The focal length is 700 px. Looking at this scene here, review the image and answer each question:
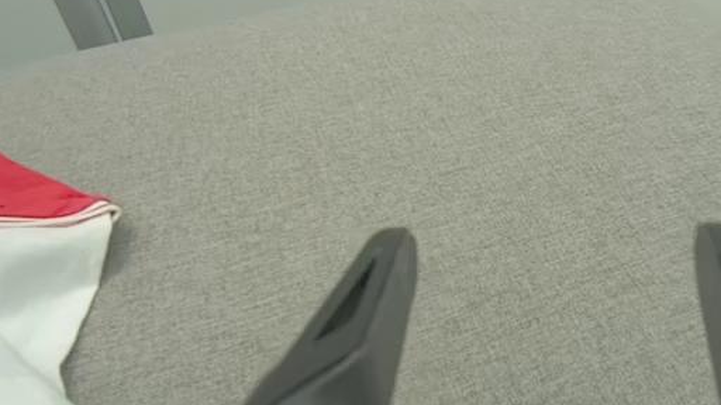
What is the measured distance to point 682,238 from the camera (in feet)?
0.802

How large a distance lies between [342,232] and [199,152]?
9.8 cm

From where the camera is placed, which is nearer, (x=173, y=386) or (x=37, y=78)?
(x=173, y=386)

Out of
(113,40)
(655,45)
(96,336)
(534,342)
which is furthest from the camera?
(113,40)

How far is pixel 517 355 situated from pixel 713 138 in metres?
0.153

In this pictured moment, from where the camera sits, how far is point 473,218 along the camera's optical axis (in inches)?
10.69

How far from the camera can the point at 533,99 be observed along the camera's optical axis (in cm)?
33.7

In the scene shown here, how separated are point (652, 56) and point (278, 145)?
8.09 inches

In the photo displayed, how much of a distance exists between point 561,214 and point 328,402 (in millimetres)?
202

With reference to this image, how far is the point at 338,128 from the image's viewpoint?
1.114ft

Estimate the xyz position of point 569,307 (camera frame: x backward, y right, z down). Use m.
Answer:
(-0.230, 0.071, 0.036)

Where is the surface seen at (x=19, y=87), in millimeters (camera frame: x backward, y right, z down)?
(-444, -190, -66)

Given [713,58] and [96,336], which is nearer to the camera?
[96,336]

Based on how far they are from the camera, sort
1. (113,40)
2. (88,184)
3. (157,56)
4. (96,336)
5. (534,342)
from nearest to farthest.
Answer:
(534,342)
(96,336)
(88,184)
(157,56)
(113,40)

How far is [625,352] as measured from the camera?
212 millimetres

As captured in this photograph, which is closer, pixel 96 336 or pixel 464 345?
pixel 464 345

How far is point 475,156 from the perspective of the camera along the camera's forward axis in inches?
11.95

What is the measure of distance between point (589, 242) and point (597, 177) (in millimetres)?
41

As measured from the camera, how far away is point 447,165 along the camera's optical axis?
0.301m

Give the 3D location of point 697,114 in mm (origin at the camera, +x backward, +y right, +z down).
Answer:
(-307, 161, -43)

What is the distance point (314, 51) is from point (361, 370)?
350mm

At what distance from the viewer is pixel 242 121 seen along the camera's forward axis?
358mm

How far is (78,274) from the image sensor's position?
0.274 meters
